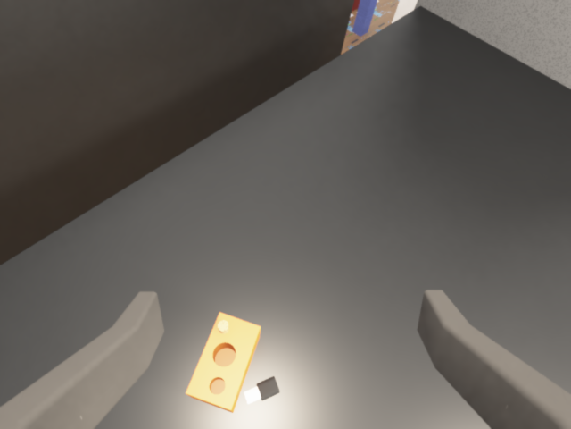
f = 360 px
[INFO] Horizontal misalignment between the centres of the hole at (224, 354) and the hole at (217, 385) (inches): 1.1
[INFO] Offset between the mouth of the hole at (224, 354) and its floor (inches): 1.1
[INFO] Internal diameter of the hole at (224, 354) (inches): 0.9
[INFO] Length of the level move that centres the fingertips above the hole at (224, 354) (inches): 1.9
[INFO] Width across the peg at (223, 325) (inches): 0.4
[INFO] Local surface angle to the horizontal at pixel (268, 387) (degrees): 0
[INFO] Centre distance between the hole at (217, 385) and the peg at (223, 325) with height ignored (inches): 2.1
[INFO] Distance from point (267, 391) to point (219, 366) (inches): 2.5
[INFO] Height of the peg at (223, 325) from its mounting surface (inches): 0.5
